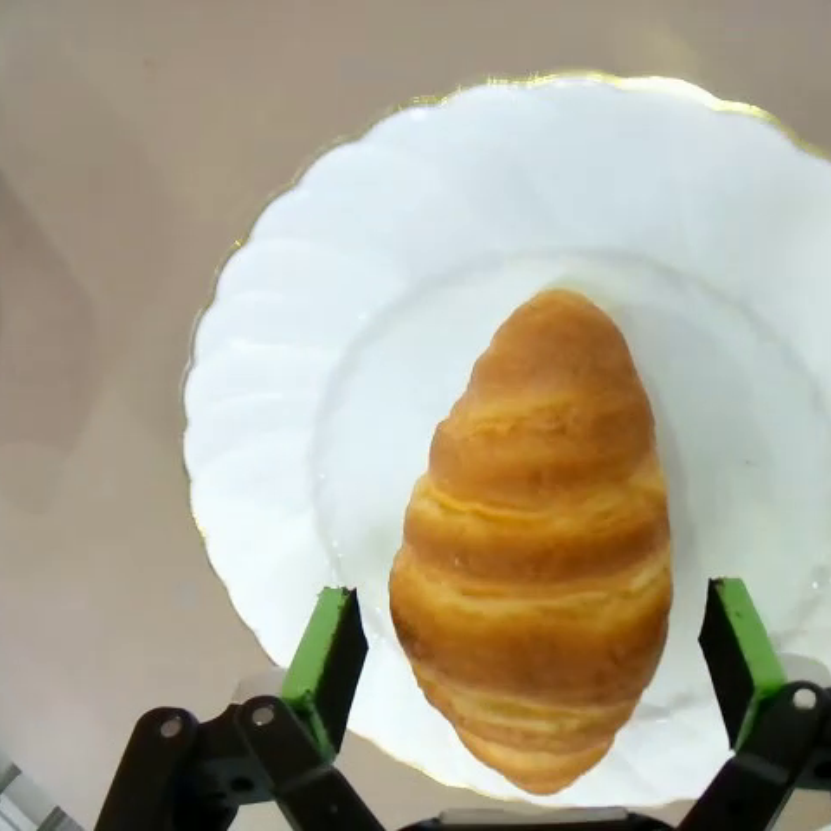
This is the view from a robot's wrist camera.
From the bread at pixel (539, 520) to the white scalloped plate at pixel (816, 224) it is 3 inches.
